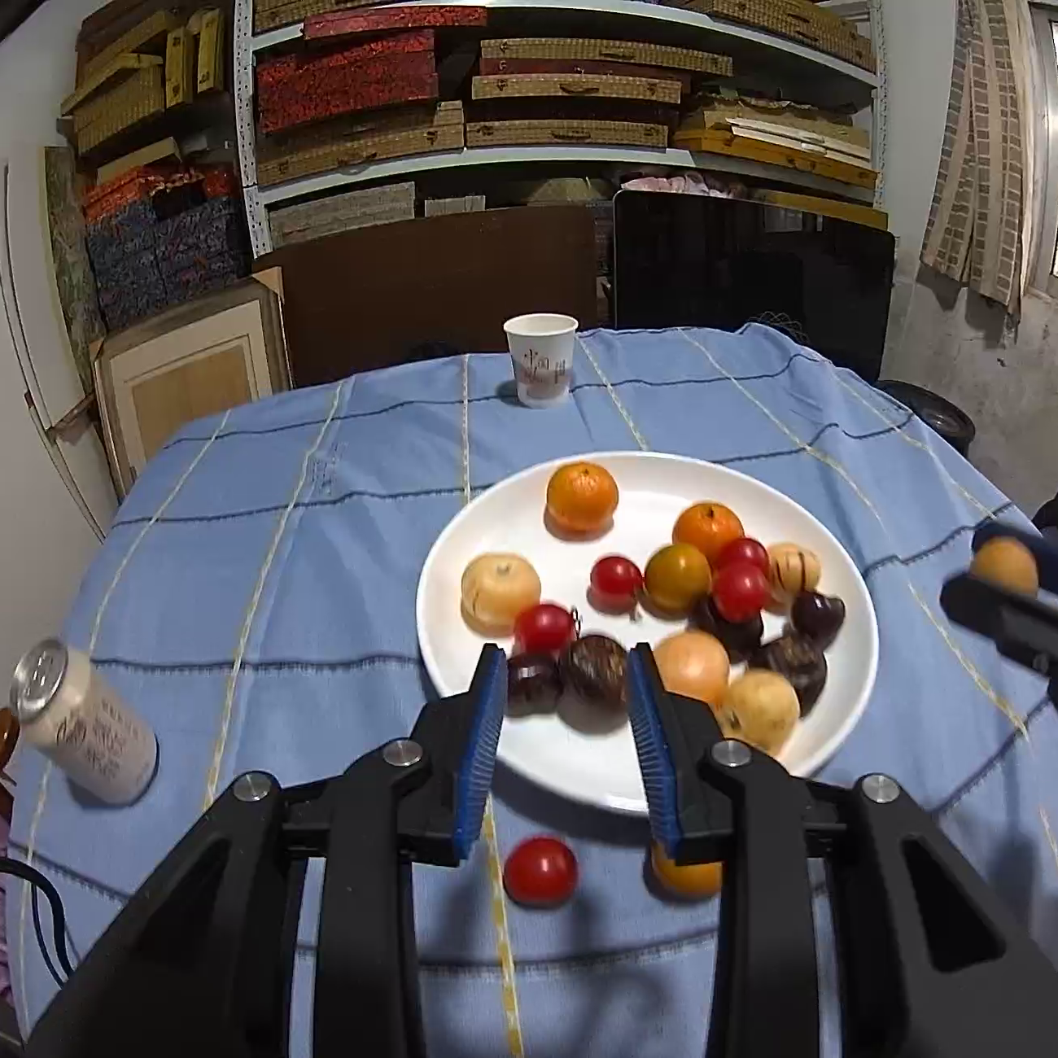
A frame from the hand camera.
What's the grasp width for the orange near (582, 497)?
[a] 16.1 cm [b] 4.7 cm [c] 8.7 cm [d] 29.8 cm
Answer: [b]
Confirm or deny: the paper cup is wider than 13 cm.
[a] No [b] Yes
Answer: [a]
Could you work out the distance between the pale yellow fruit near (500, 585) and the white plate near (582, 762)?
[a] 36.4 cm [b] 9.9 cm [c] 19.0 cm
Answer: [b]
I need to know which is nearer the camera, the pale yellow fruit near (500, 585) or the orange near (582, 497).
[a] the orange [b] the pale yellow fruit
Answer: [b]
